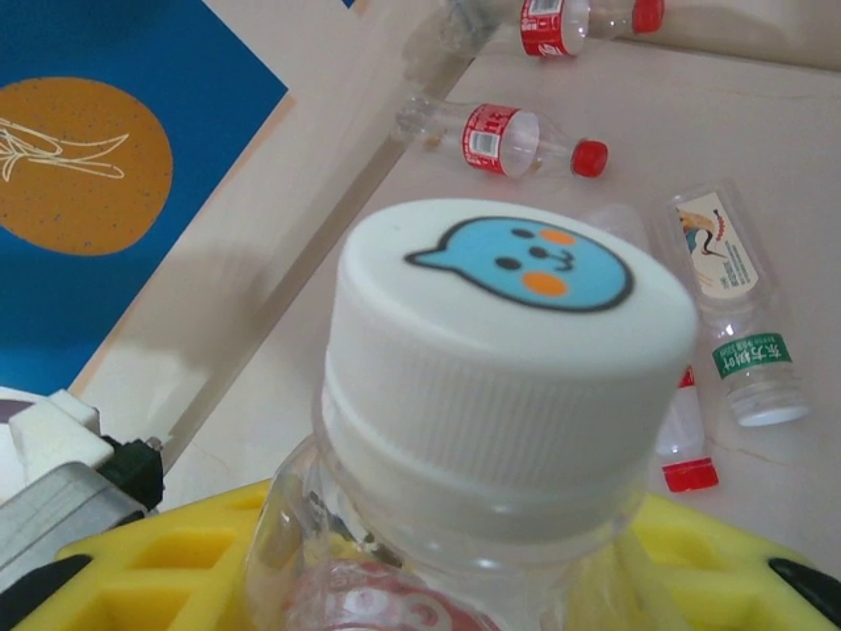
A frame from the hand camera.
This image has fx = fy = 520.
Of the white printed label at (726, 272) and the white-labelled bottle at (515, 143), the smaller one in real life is the white printed label.
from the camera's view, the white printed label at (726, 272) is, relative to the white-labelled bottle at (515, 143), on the right.
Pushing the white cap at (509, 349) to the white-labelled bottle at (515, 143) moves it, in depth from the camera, farther
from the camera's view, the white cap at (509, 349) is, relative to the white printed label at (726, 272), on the left.
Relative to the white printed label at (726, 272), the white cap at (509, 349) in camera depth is closer.
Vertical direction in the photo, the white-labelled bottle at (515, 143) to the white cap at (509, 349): down.
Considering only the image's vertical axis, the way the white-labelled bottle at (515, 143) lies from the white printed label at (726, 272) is up.
